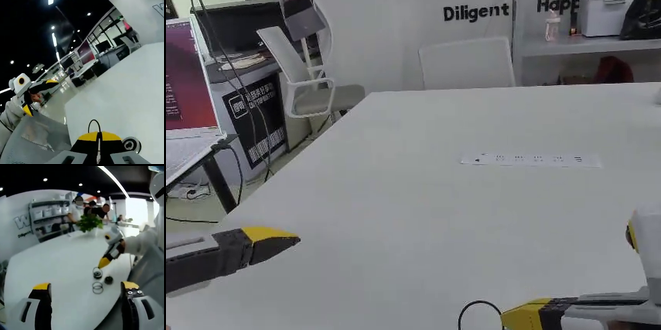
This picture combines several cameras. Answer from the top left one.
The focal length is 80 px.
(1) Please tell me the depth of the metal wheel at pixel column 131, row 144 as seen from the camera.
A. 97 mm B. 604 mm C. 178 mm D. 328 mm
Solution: A
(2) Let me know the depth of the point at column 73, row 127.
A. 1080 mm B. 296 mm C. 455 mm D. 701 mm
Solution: B
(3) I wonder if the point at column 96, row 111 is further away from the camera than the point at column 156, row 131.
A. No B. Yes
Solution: B
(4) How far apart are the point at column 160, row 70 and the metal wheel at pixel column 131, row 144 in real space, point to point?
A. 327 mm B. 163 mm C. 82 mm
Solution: A
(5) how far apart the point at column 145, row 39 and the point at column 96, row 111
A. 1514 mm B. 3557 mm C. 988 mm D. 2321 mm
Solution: D
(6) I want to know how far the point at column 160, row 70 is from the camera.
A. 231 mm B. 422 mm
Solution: A
